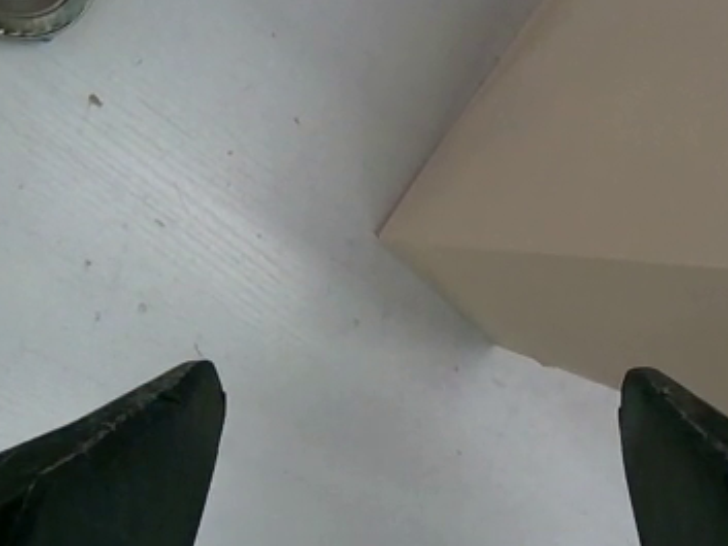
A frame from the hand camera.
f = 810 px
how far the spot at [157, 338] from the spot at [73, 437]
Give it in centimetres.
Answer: 33.5 cm.
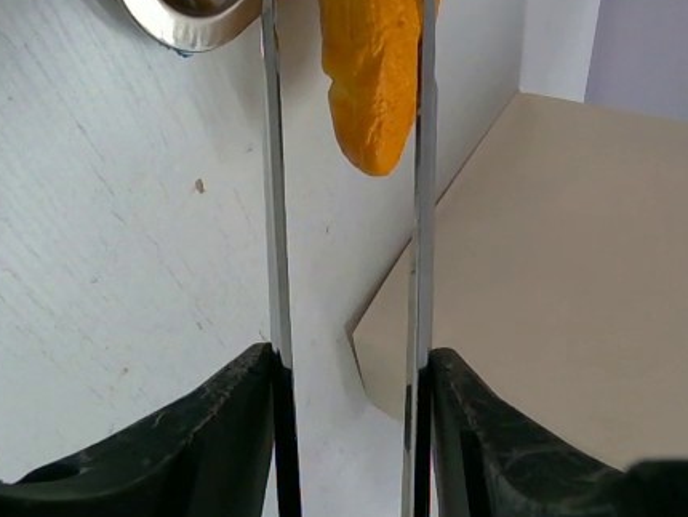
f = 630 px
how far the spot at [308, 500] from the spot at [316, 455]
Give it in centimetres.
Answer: 4.6 cm.
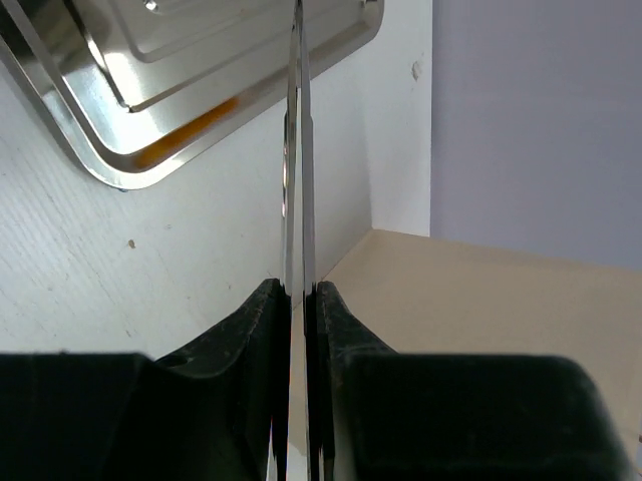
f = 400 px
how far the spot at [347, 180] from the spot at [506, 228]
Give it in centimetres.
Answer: 34.1 cm.
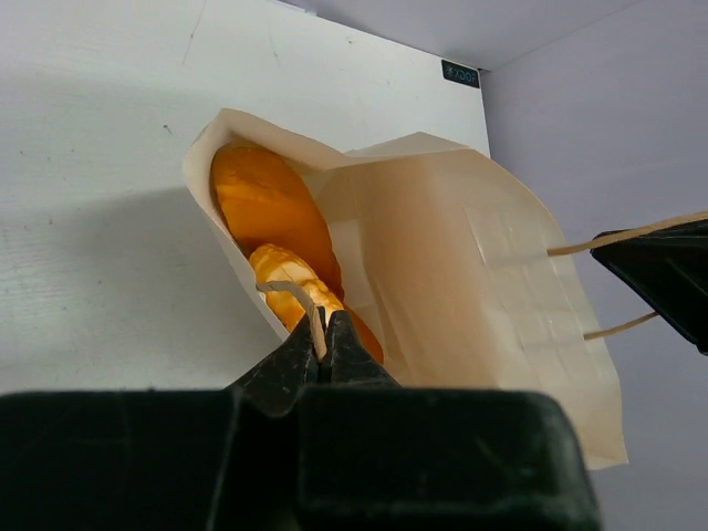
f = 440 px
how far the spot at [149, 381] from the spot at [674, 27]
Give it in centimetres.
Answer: 83.0 cm.
